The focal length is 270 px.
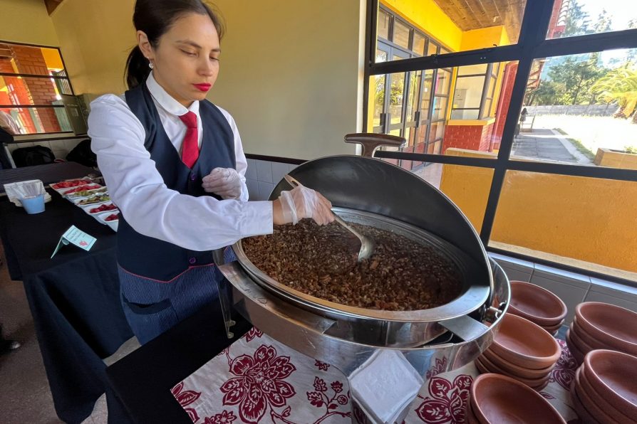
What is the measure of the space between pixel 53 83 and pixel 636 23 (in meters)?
8.36

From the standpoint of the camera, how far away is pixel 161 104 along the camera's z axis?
2.77 ft

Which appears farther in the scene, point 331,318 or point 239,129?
point 239,129

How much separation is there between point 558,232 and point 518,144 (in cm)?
56

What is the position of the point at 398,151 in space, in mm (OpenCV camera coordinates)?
(553, -421, 1861)

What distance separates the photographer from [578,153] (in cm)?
137

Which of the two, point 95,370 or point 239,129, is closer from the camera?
point 95,370

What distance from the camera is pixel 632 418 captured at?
17.4 inches

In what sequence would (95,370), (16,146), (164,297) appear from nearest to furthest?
(164,297), (95,370), (16,146)

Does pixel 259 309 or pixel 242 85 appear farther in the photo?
pixel 242 85

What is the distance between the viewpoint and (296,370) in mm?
675

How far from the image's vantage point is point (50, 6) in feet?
16.6

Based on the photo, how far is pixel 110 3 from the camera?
12.0 feet

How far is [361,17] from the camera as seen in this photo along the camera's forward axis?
5.45 feet

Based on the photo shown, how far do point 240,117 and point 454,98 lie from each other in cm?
186

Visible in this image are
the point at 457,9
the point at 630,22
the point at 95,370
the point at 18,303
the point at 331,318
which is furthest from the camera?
the point at 18,303

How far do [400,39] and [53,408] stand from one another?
3.29 metres

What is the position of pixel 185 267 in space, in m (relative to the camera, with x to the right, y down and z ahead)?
(-0.47, 0.20, 0.96)

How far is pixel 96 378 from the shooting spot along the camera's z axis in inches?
52.9

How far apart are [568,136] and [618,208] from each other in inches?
16.8

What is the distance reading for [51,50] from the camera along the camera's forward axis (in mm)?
5465

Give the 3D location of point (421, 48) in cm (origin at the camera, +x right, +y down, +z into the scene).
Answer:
(80, -128, 210)

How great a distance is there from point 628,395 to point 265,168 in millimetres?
2441
